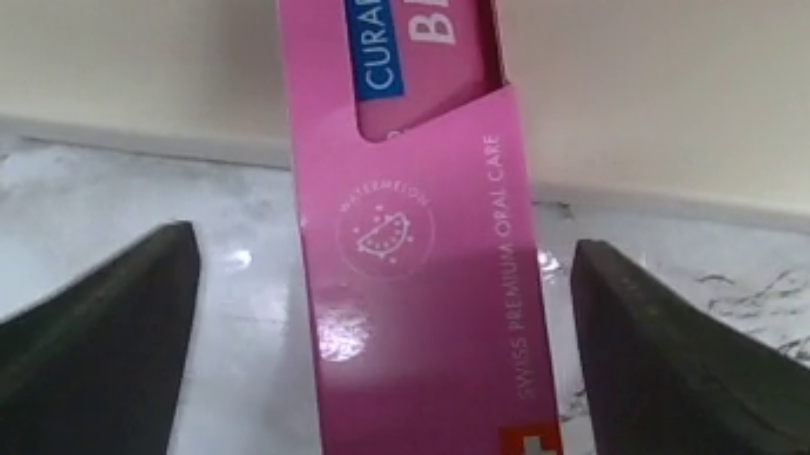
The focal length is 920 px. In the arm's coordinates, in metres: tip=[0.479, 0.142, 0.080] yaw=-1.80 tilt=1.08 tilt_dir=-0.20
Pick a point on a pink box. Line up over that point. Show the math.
Pink box: pixel (409, 172)
Where the gripper would land: (380, 263)
Error right in the picture ≈ 0.005 m
Error up in the picture ≈ 0.014 m
Picture right, in the arm's axes = (cos(yaw), sin(yaw)) = (cos(-1.80), sin(-1.80)) = (-0.227, -0.974)
Picture up, in the arm's axes = (-sin(yaw), cos(yaw)) = (0.974, -0.227)
Move = error right × picture right + error up × picture up = 0.005 × (-0.227, -0.974) + 0.014 × (0.974, -0.227) = (0.013, -0.008) m
Target = tip + move = (0.479, 0.142) + (0.013, -0.008) = (0.492, 0.134) m
Length of the move = √(0.013² + (-0.008)²) = 0.015 m
Already lined up (within 0.02 m)? 0.015 < 0.02, so yes
